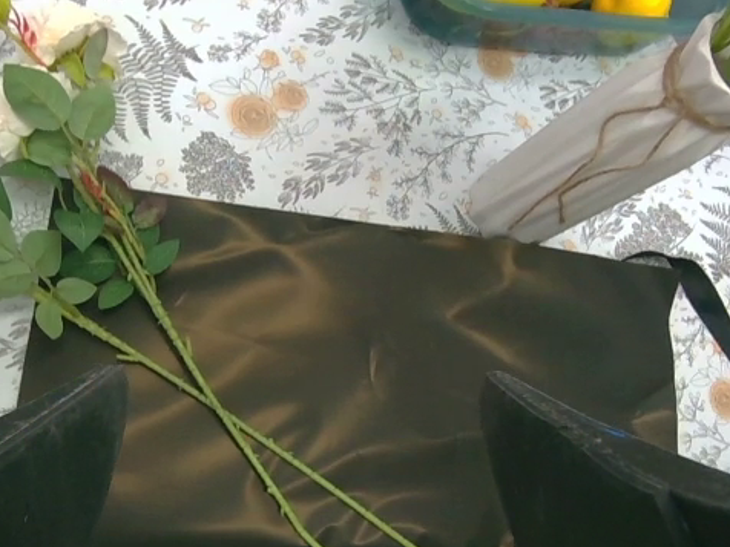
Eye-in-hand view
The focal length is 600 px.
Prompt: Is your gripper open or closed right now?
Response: It is open.

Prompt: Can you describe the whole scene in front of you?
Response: A dark, shiny sheet lies on a floral-patterned surface, with long green stems and leaves crossing its left side. A pale object tied with twine is at the upper right, near a teal container holding yellow items. Dark gripper fingers show at the lower left and lower right.

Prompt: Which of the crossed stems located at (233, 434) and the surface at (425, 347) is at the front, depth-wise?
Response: The crossed stems located at (233, 434)

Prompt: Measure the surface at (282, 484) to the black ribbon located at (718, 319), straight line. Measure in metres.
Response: 0.477 meters

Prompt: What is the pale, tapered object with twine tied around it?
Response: It looks like a white vase lying on its side.

